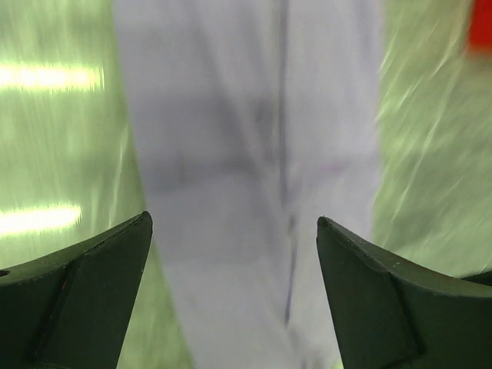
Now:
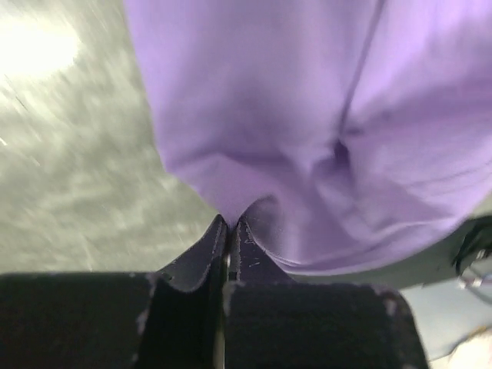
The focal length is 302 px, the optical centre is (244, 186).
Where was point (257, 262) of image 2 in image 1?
on the gripper
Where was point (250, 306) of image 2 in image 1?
on the gripper
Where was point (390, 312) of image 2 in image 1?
on the gripper
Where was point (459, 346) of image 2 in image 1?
out of view
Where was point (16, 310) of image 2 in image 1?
on the gripper
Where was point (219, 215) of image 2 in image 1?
on the gripper
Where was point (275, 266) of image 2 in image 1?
on the gripper
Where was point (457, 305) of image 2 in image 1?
out of view
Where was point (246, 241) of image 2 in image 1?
on the gripper
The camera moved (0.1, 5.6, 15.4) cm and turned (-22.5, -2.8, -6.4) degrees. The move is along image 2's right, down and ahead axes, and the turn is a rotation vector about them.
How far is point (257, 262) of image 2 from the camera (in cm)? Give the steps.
Same point in image 1: it moves with the camera, so can't triangulate
Estimated depth ≈ 8.7 cm
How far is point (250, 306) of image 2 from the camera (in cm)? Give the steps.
Same point in image 1: it moves with the camera, so can't triangulate
Estimated depth ≈ 3.1 cm
